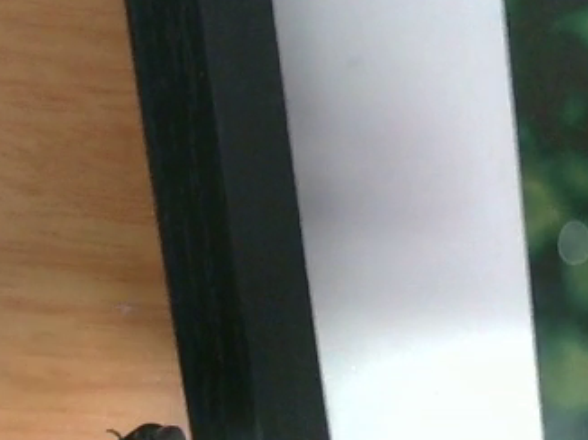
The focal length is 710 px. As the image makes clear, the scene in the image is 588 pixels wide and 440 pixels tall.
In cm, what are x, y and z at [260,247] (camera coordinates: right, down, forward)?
(-0.6, 0.5, 13.5)

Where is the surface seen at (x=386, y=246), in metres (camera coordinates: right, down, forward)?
(0.019, 0.005, 0.143)

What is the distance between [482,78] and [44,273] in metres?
0.09

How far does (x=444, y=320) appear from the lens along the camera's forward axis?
0.478 ft

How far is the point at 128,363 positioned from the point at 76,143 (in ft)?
0.14

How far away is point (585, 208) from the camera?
14.7cm

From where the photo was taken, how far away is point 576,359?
150mm

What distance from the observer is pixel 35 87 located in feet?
0.43

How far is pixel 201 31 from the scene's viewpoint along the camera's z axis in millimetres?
129

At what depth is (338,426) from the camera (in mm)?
145

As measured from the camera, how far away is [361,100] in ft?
0.46

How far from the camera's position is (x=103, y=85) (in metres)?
0.13

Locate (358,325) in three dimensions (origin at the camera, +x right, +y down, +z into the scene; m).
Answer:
(0.013, 0.022, 0.144)

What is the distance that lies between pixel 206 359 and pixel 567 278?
0.08 metres

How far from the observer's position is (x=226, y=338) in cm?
13.3

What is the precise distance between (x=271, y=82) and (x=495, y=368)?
0.08 meters

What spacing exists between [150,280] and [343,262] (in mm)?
37

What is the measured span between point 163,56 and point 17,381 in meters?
0.07
